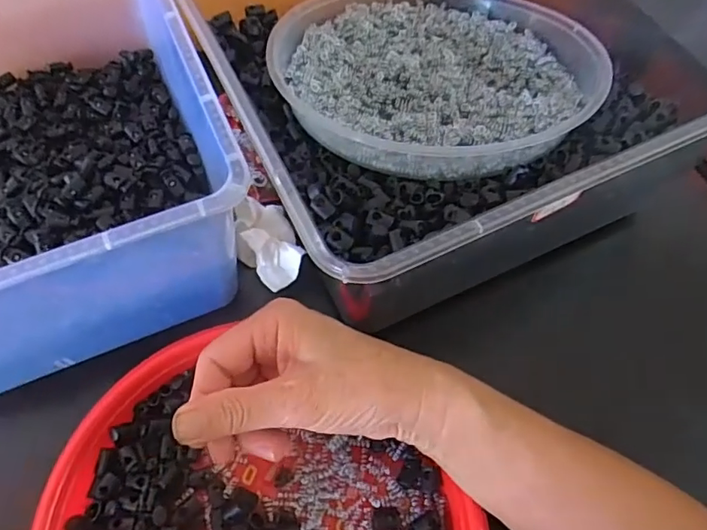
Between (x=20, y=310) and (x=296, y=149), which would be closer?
(x=20, y=310)

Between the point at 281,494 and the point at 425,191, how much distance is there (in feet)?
0.647

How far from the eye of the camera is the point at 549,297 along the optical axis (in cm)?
41.8

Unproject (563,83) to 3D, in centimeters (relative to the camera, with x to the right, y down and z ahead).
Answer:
(15.1, -13.1, 39.1)

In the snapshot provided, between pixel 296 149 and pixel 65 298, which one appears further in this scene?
pixel 296 149

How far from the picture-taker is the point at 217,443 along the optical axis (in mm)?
263

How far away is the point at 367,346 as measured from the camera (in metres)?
0.259

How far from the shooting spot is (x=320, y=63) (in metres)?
0.397

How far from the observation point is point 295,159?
14.11 inches

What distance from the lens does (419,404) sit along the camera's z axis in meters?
0.258

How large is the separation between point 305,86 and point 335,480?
262mm

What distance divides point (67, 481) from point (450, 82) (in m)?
0.361

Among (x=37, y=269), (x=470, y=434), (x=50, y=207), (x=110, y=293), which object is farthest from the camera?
(x=50, y=207)

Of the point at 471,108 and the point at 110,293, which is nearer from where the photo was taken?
the point at 110,293

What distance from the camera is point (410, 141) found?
13.57 inches

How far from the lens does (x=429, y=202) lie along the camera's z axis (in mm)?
309

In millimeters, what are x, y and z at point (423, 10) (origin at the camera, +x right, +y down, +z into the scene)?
(59, -213, 449)

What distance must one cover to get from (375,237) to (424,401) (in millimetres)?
91

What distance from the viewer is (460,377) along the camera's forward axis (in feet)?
0.883

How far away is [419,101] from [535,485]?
0.262 m

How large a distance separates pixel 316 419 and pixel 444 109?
235mm

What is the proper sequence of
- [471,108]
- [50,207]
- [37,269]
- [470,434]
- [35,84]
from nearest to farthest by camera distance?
[37,269], [470,434], [50,207], [471,108], [35,84]

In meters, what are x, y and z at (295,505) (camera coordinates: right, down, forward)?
(-0.033, 0.140, 0.308)
